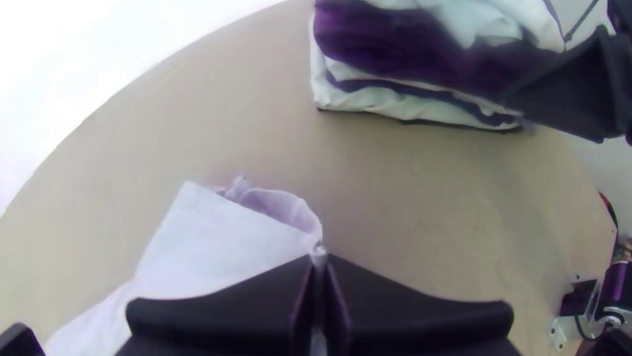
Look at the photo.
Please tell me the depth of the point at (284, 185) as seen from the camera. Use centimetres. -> Approx. 27.9 cm
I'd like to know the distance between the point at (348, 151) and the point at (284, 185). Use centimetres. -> Approx. 8.0 cm
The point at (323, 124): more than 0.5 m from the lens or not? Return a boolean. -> False
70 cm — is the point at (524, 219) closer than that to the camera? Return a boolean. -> True
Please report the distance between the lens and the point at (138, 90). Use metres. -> Approx. 0.322 m
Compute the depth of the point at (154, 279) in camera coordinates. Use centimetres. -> Approx. 21.4 cm
